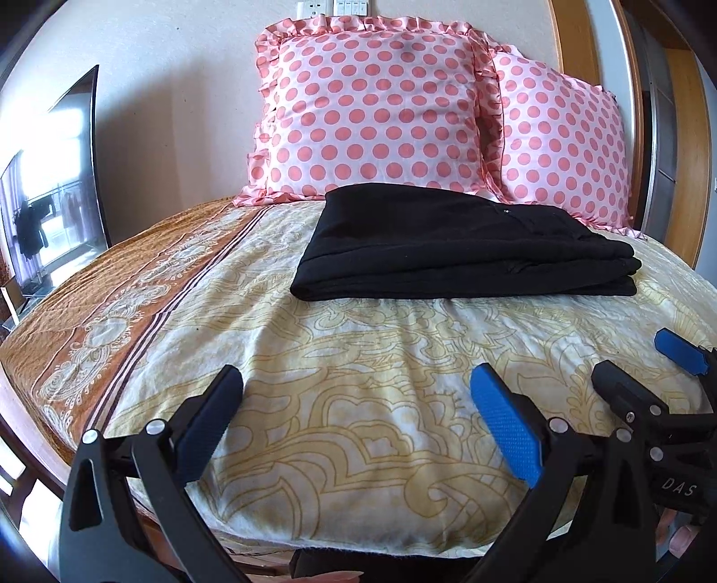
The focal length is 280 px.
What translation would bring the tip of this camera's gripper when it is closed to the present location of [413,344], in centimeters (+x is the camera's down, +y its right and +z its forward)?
(-0.7, 2.9, 1.0)

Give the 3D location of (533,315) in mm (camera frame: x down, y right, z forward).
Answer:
(16, 118, 158)

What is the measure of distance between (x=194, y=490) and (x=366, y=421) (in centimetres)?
7.2

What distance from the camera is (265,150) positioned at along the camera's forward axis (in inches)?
19.53

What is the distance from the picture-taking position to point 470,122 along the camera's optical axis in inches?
16.92

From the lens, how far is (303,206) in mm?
425

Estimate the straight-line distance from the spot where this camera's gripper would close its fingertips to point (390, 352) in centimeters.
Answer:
1.7

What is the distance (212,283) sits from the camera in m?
0.192

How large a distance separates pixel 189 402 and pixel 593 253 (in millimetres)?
280

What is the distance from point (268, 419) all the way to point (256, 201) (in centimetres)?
45.0

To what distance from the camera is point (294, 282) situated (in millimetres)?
173

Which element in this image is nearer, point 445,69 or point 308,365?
point 308,365

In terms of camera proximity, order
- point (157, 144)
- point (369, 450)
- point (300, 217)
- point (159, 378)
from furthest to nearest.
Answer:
point (157, 144) > point (300, 217) > point (159, 378) > point (369, 450)

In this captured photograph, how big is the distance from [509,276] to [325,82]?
48.2 centimetres

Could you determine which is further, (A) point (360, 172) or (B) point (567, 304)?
(A) point (360, 172)

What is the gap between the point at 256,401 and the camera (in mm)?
106

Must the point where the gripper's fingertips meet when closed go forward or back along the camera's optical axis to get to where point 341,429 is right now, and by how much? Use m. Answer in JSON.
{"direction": "back", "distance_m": 0.035}

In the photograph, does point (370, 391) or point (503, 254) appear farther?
point (503, 254)

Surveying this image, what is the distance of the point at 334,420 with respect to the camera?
99 millimetres

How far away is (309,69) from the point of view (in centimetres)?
39.9

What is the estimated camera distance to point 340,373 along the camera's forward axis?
123mm

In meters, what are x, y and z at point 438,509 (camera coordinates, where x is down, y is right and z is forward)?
(0.069, 0.026, 0.064)

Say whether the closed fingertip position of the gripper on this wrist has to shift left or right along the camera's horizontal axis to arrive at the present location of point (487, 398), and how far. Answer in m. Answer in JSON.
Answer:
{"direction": "right", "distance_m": 0.050}

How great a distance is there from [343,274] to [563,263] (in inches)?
6.40

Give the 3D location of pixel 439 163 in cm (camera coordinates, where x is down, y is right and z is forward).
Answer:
(-22.9, 14.4, 43.6)

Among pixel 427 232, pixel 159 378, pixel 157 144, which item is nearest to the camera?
pixel 159 378
